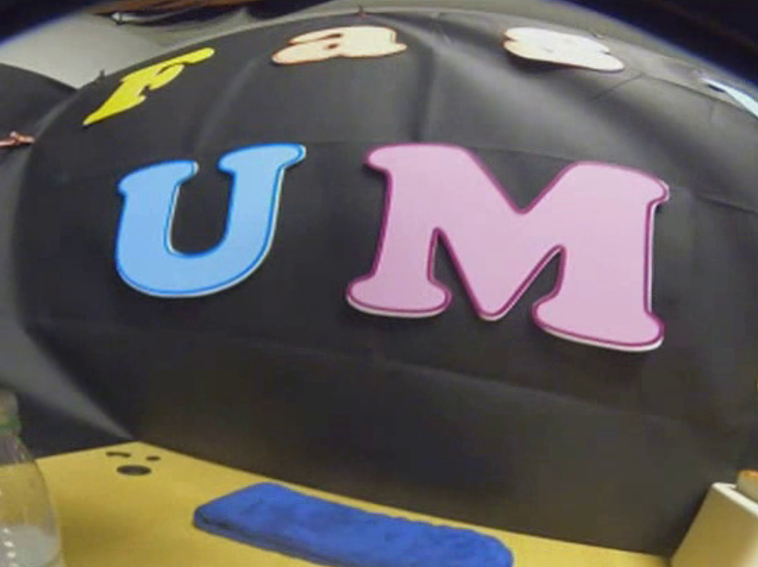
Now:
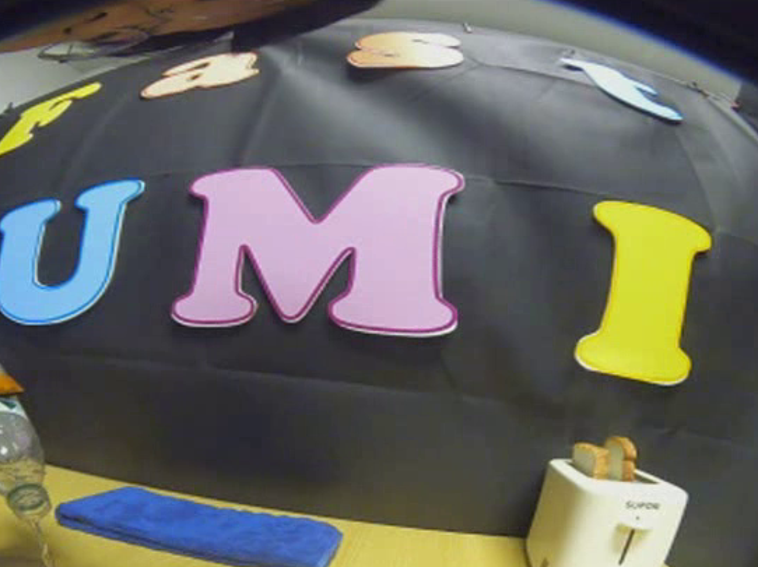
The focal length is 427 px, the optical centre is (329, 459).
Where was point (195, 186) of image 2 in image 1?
[372, 157]
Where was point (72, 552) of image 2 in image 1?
[226, 565]
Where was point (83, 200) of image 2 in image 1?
[227, 162]
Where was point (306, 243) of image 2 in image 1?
[511, 235]
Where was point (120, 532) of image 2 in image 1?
[277, 542]
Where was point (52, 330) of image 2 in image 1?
[190, 304]
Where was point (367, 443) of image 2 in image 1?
[550, 456]
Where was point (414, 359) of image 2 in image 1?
[609, 372]
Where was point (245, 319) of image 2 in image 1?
[437, 310]
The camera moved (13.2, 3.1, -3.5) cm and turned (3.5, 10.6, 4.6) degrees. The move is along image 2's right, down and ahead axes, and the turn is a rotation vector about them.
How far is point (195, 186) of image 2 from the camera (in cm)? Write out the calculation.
Match in image 1: (372, 157)
Lens distortion: too large to triangulate
Estimated depth ≈ 45.0 cm
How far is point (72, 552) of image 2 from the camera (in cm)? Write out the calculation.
Match in image 1: (226, 565)
Lens distortion: too large to triangulate
Estimated depth ≈ 39.2 cm
